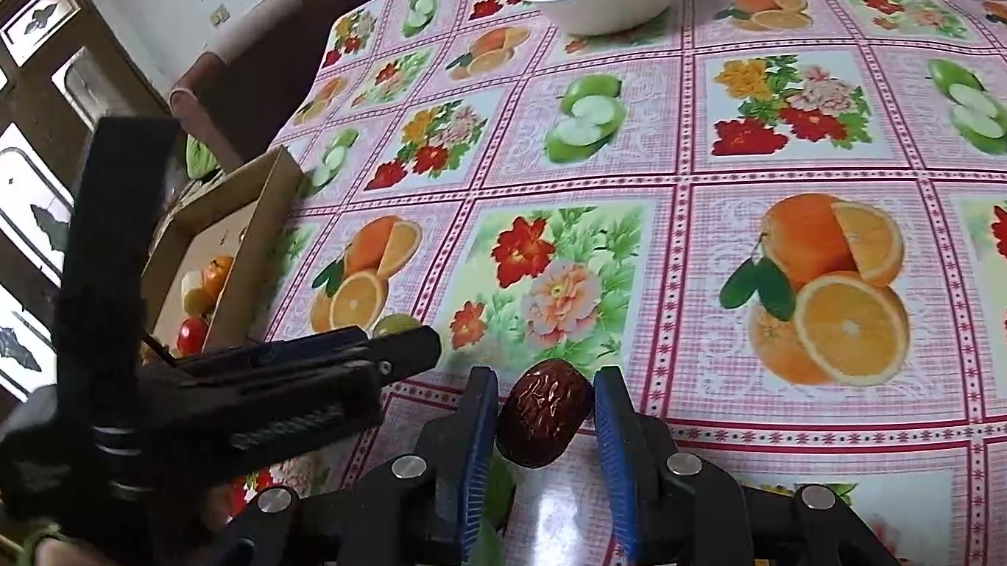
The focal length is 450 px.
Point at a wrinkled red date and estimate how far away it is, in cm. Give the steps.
Position in the image: (548, 402)
Edge pixels: (510, 392), (574, 434)
Span in the image = √((574 − 510)² + (434 − 392)²) = 77 px
True span ≈ 2.1 cm
Distance from the camera = focal length × true span ÷ span in the image = 450 × 2.1 ÷ 77 = 12.3 cm
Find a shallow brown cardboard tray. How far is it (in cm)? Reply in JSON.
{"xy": [229, 217], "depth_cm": 40.1}
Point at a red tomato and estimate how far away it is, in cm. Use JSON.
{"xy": [192, 333], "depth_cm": 25.1}
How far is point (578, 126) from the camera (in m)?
0.267
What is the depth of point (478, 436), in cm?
9.0
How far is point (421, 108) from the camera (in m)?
0.363
